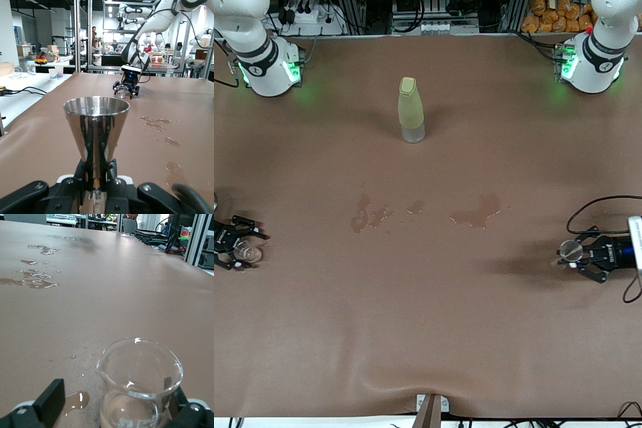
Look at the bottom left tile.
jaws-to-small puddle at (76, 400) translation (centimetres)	left by 3; down by 1; back by 1
